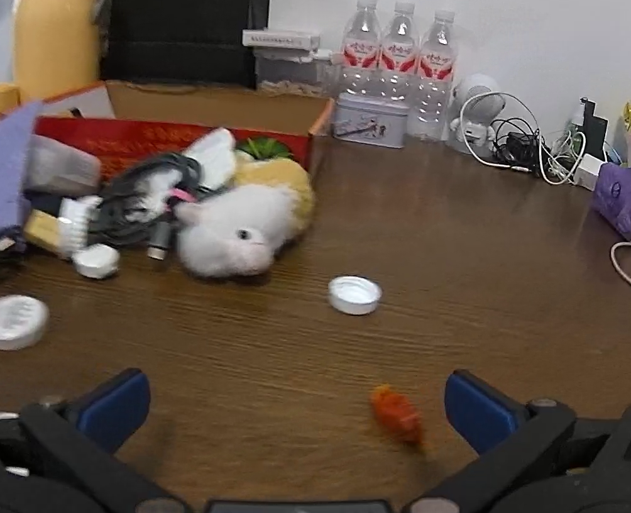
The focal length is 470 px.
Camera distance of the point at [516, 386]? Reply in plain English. Depth: 23.5 centimetres.
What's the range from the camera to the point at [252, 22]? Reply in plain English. It's roughly 65.5 centimetres from the lens.
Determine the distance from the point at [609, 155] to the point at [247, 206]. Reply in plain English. Straight line: 69.7 centimetres.
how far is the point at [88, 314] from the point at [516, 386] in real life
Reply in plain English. My estimate is 24.6 centimetres.
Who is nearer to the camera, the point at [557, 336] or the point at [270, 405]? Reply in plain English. Pretty sure it's the point at [270, 405].
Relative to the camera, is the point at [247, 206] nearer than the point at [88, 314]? No.
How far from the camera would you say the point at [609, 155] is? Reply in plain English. I'd say 68.7 centimetres.
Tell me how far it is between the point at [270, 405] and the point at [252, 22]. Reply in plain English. Approximately 62.6 centimetres.
